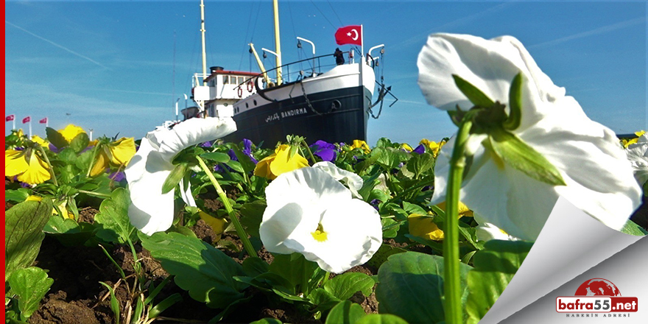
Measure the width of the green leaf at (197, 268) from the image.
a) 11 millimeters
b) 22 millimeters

b

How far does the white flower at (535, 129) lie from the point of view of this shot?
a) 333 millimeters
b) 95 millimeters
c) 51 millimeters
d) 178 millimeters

d

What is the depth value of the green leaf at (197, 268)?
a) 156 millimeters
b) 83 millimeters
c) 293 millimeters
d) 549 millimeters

c

